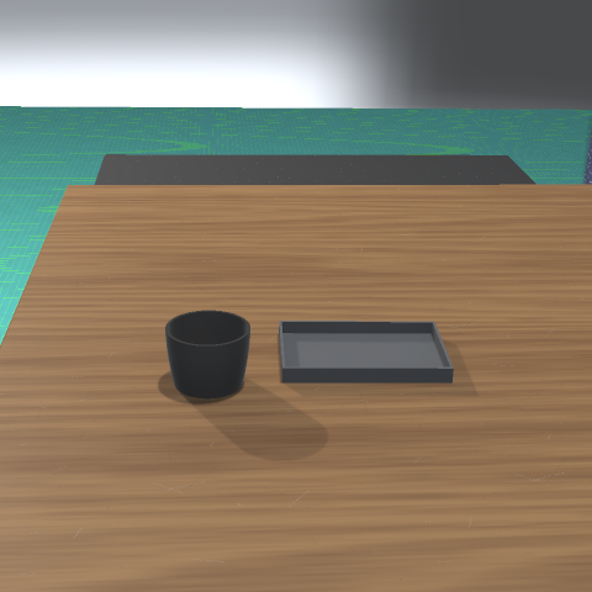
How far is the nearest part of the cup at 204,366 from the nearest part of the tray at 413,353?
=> about 2 centimetres
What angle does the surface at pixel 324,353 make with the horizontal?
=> about 0 degrees
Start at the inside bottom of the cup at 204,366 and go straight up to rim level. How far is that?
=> about 3 centimetres
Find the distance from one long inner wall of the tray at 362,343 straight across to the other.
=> about 7 centimetres
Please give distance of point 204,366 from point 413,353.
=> about 16 centimetres
